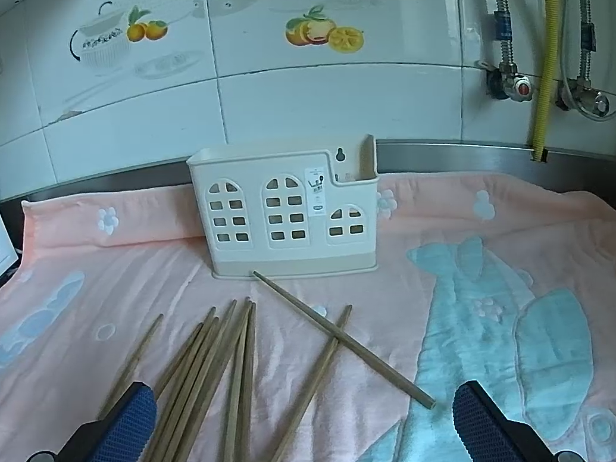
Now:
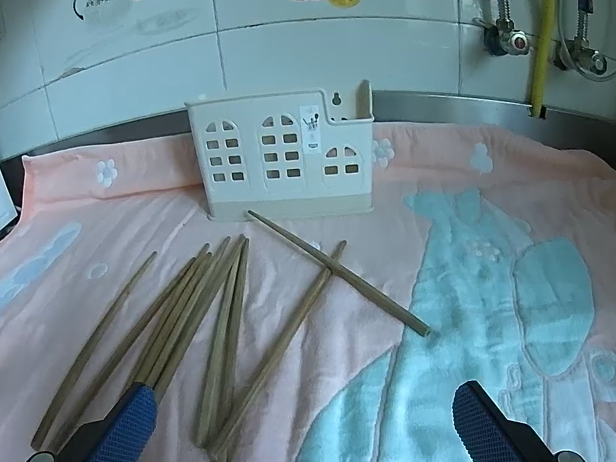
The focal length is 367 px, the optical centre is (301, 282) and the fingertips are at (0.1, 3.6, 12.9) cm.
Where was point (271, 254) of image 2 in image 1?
[279, 320]
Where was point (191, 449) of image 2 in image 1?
out of view
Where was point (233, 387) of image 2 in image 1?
out of view
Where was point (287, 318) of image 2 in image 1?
[297, 392]
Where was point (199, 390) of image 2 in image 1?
out of view
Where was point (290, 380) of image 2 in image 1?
[303, 458]
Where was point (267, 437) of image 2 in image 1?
out of view
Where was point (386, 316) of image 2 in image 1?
[393, 388]
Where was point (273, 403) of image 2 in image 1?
out of view
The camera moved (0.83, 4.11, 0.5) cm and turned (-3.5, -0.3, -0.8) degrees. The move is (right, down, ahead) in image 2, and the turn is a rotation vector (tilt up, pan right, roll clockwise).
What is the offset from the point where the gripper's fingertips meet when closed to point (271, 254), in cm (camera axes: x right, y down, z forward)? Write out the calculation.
Same point in image 1: (279, 320)
Lens distortion: small
Without the rotation = (279, 320) rotated by (3.5, 0.3, 0.8) degrees = (281, 297)
Parallax in y = 297 - 254 = 43 px
Pixels from centre = 297 - 282 = 15 px
Depth = (focal length × move down - pixels from centre × move ahead) / parallax = (367 × 4.11 - 15 × 0.5) / 43 = (1508.37 - 7.5) / 43 = 1500.87 / 43 = 34.9 cm
Right of the camera = (x - centre x) × depth / focal length = (271 - 301) × 34.9 / 367 = -2.9 cm
Down from the camera = (y - centre y) × depth / focal length = (254 - 282) × 34.9 / 367 = -2.7 cm
From the fingertips = (right, down, depth) - fingertips = (-2.9, -2.7, 34.9) - (0.1, 3.6, 12.9) = (-3.0, -6.3, 22.0) cm
Between the fingers? no
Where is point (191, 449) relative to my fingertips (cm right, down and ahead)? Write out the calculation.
Same point in image 1: out of view, so can't triangulate
Depth by eye ≈ 19.2 cm
Right of the camera ≈ -6.4 cm
Down from the camera ≈ 9.8 cm
From the fingertips = (right, down, depth) - fingertips = (-6.4, 9.8, 19.2) - (0.1, 3.6, 12.9) = (-6.5, 6.2, 6.3) cm
Between the fingers? no
